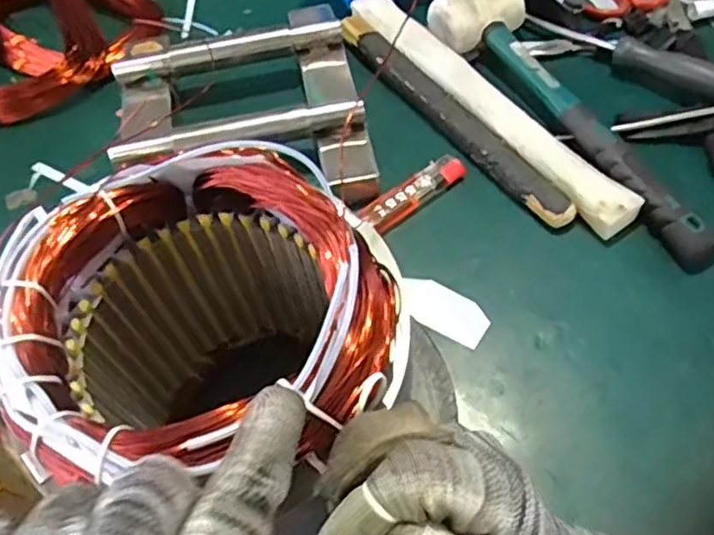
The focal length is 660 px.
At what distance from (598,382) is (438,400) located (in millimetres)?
97

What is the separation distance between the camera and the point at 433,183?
18.19 inches

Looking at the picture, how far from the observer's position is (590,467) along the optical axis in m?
0.363

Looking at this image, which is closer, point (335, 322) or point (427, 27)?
point (335, 322)

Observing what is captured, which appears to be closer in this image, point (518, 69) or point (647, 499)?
point (647, 499)

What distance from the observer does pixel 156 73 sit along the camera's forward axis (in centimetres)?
51.5

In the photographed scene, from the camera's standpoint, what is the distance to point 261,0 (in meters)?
0.602

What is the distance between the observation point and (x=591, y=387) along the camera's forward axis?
0.387m

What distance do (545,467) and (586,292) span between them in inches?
4.63

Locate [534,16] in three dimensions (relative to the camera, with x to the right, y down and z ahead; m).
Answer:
(0.148, -0.208, 0.539)

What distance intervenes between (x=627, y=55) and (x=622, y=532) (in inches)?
13.67

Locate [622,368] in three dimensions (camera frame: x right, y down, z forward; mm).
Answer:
(158, 60, 389)

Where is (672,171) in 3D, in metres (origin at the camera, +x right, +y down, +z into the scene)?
(0.226, -0.069, 0.463)

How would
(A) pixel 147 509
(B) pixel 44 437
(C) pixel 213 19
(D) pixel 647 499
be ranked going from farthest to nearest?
(C) pixel 213 19, (D) pixel 647 499, (B) pixel 44 437, (A) pixel 147 509

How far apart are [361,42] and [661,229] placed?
0.279 m

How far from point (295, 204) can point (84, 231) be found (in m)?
0.084

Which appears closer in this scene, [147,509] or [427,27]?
[147,509]

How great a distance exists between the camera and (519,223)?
0.452 metres

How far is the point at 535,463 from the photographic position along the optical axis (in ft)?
1.210

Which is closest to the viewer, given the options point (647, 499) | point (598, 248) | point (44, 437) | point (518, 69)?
point (44, 437)

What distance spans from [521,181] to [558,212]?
0.116 ft

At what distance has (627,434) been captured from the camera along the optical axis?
0.370 metres

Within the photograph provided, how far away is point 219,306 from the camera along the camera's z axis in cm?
36.6
